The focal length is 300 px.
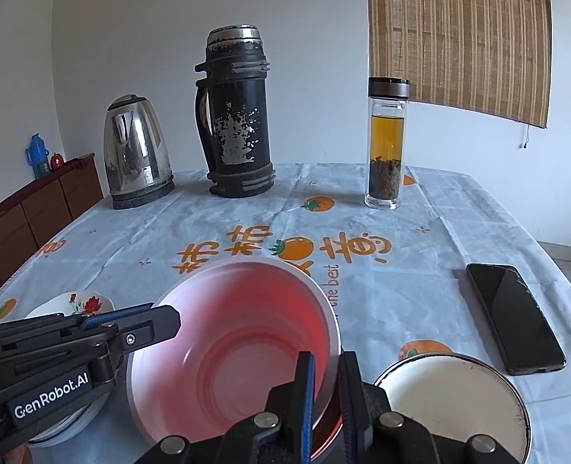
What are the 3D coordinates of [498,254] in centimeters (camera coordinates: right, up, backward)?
(29.3, -2.1, -34.5)

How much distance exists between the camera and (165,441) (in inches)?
2.48

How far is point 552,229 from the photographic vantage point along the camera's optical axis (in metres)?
1.56

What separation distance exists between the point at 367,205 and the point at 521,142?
1705 mm

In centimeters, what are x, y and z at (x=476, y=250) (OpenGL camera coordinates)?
(26.0, -1.7, -35.6)

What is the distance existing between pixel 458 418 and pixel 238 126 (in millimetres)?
524

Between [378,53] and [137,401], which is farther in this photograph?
[378,53]

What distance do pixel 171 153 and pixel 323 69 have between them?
1.17 m

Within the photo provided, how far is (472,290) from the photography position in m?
0.29

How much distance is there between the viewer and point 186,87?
5.833ft

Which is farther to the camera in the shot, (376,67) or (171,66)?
(171,66)

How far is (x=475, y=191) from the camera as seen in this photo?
1.854 ft

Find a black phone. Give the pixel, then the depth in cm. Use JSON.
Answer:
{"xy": [513, 317], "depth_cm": 23.2}

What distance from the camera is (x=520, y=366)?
182 millimetres

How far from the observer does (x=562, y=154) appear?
133.8cm

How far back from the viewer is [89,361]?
8.2 centimetres

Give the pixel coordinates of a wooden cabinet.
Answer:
(33, 219)

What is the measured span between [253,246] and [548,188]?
6.958 feet

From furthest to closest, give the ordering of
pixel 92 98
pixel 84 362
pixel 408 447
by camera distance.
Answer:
pixel 92 98
pixel 84 362
pixel 408 447
